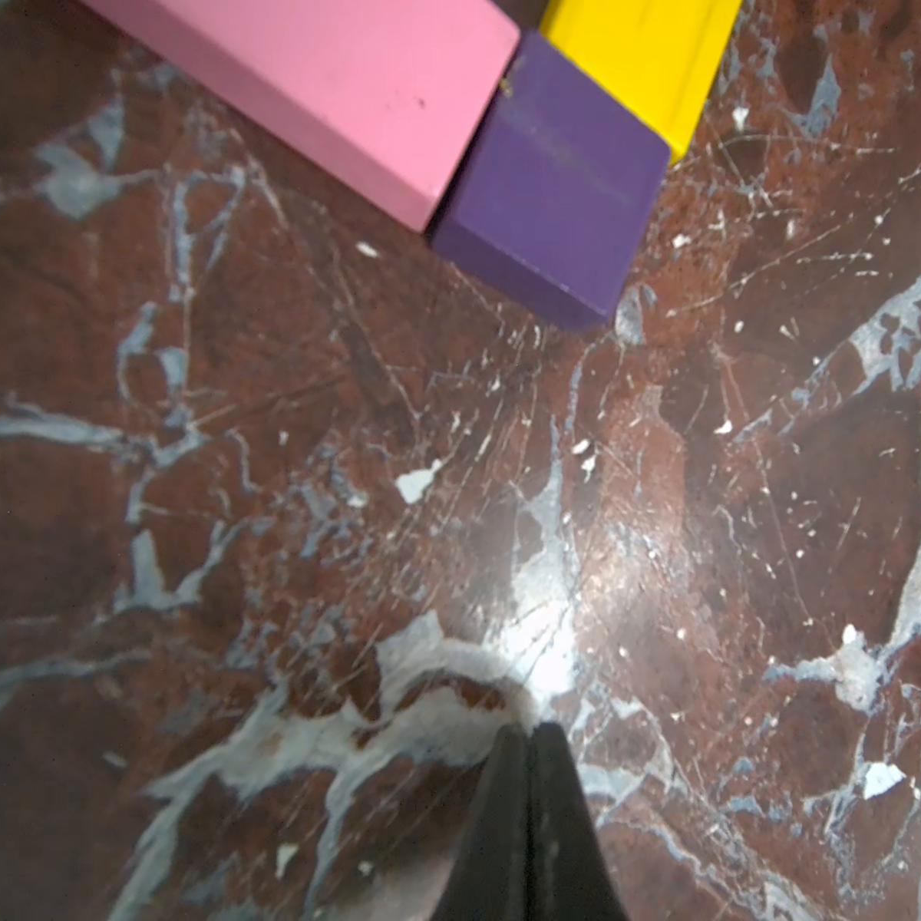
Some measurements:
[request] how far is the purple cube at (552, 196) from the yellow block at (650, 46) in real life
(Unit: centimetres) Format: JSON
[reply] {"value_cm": 3.1}
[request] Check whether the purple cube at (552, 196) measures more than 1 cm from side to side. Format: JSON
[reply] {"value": true}
